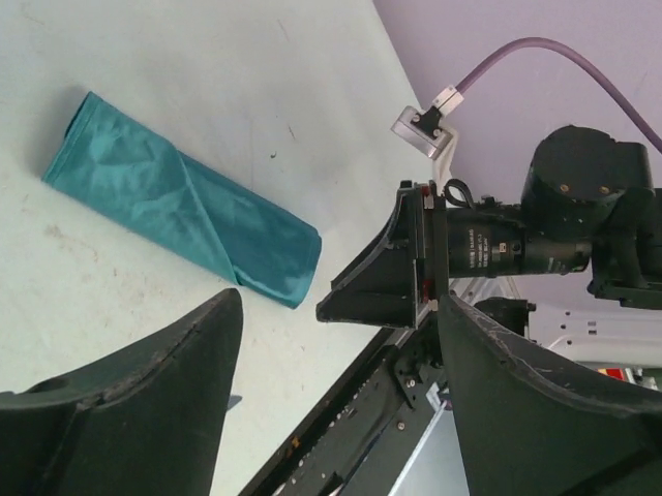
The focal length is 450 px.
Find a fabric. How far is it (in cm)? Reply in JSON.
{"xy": [120, 169], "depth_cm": 35.4}
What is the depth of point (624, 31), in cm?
59.8
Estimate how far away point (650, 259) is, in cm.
30.0
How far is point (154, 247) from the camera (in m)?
0.383
